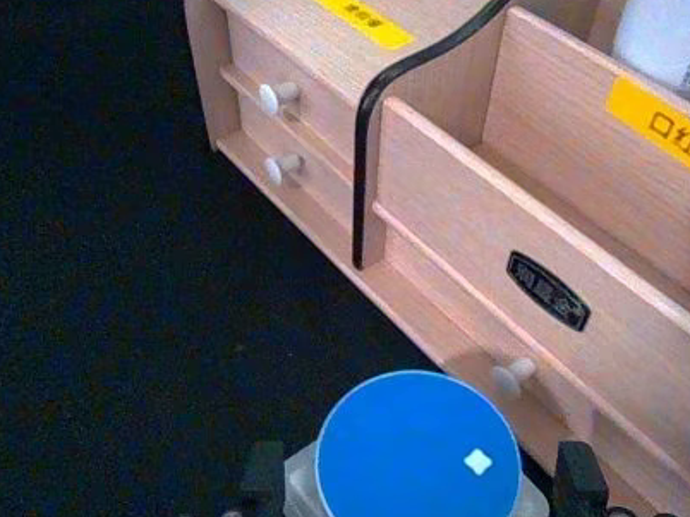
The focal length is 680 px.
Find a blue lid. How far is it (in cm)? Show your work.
Location: (417, 456)
Endpoints: (316, 468), (519, 468)
Size in pixels = 519 - 316 = 203 px
Real size: about 5.2 cm
Distance = focal length * real size / size in pixels = 680 * 5.2 / 203 = 17.4 cm
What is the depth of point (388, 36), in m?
0.259
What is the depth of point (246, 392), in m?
0.248
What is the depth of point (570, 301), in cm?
19.2
